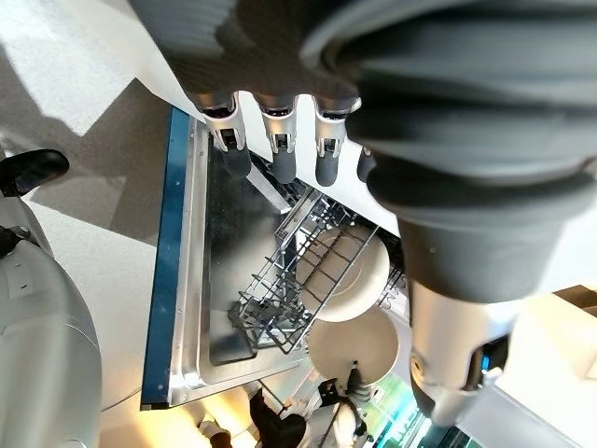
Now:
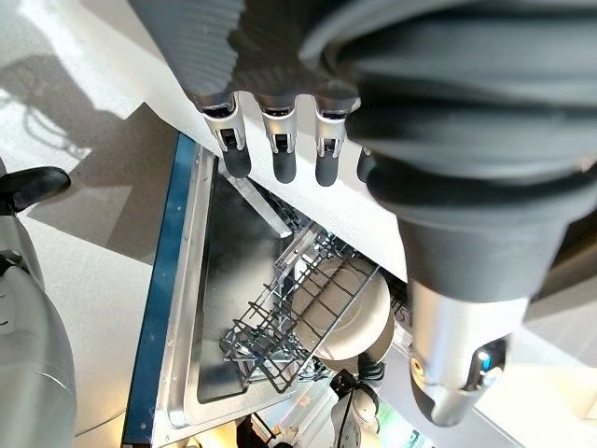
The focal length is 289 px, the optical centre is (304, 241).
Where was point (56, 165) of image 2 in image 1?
[53, 148]
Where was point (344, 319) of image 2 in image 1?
[343, 284]
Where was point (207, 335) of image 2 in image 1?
[215, 307]
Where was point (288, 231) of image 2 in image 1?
[288, 207]
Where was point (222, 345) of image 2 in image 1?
[230, 316]
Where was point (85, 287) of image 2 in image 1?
[93, 269]
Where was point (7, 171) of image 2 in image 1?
[6, 155]
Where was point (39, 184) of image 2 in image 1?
[39, 167]
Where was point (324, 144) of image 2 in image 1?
on the gripper
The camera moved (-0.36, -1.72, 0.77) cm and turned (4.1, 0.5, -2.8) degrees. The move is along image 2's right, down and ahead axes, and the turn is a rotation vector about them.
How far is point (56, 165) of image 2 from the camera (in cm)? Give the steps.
Same point in image 1: (53, 148)
Lens distortion: small
Corrected for the turn = (53, 148) rotated by (-4.1, -0.5, 2.8) degrees = (58, 158)
Parallax in y = 158 - 165 = -7 px, too small to triangulate
Depth by eye ≈ 57.5 cm
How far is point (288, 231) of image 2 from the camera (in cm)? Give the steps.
Same point in image 1: (288, 207)
Lens distortion: small
Corrected for the turn = (288, 207) rotated by (-4.1, -0.5, 2.8) degrees = (287, 227)
Parallax in y = 227 - 231 = -4 px, too small to triangulate
Depth by eye ≈ 89.9 cm
